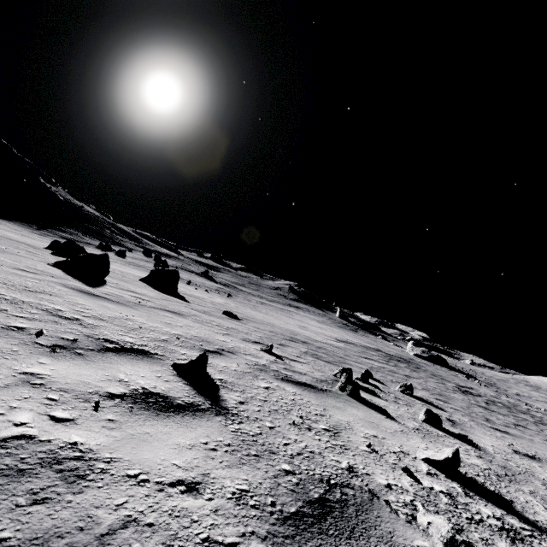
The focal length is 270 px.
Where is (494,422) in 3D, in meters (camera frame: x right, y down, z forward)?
(6.15, 4.15, 7.61)

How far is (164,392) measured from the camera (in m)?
1.99

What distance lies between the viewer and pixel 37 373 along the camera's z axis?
64.8 inches

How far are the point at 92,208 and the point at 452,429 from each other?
83.4m

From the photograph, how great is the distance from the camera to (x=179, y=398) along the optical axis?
1974 millimetres

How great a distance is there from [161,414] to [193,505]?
0.71m

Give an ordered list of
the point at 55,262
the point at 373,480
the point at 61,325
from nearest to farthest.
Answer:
the point at 373,480 → the point at 61,325 → the point at 55,262

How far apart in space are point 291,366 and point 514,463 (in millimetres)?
3201

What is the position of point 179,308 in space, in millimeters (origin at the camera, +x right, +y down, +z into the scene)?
(-2731, 1010, 7980)

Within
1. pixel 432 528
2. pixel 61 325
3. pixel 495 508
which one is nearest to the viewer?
pixel 432 528

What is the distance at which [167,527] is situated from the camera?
36.7 inches

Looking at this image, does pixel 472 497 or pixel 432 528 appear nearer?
pixel 432 528

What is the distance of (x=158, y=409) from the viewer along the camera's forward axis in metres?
1.71

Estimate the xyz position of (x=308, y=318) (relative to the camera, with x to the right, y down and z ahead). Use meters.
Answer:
(5.37, 6.79, 41.41)

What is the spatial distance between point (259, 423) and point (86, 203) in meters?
83.7

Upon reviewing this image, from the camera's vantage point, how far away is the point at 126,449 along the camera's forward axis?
124 centimetres

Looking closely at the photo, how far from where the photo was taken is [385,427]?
10.1 ft

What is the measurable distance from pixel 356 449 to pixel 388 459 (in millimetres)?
284

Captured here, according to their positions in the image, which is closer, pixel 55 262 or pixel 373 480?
pixel 373 480

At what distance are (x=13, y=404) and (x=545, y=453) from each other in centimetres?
833

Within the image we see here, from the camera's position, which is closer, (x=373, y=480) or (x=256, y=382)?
(x=373, y=480)

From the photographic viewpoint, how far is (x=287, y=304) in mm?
68875

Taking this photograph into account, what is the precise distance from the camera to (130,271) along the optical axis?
1939 cm
